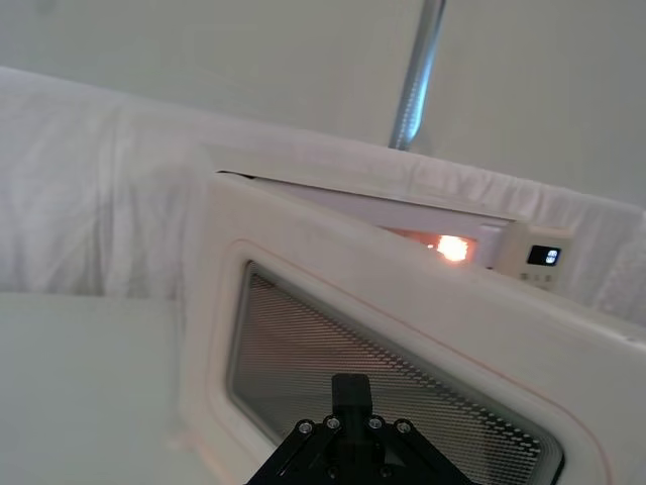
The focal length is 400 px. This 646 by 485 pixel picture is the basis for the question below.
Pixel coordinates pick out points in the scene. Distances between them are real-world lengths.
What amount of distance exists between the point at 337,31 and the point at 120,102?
1.751 feet

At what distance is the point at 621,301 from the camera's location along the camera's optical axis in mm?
1138

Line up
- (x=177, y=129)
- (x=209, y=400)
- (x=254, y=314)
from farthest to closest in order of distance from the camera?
(x=177, y=129) > (x=209, y=400) > (x=254, y=314)

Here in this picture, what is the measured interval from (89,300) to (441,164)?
27.02 inches

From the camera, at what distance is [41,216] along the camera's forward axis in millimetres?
608

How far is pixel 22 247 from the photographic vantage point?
2.007 feet

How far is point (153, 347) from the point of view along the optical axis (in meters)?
0.517

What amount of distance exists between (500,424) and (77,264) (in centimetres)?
66.8

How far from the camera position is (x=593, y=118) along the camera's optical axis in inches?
46.28

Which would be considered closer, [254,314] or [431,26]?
[254,314]

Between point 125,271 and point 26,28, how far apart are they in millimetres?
504

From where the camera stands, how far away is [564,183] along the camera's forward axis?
1225mm

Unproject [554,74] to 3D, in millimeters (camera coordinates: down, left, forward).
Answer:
(-469, -635, 1098)

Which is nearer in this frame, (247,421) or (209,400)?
(247,421)

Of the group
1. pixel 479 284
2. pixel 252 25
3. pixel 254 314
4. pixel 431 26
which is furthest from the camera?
pixel 431 26

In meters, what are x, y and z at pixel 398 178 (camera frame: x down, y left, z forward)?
(-0.129, -0.144, 0.791)

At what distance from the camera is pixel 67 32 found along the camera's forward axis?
0.765 m

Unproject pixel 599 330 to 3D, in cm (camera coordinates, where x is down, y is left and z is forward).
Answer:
(3.5, -10.9, 15.8)

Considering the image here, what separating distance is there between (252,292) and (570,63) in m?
1.208

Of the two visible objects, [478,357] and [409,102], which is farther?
[409,102]

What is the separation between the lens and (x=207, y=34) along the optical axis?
844 mm

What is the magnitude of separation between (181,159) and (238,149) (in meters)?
0.095

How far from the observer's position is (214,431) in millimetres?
352
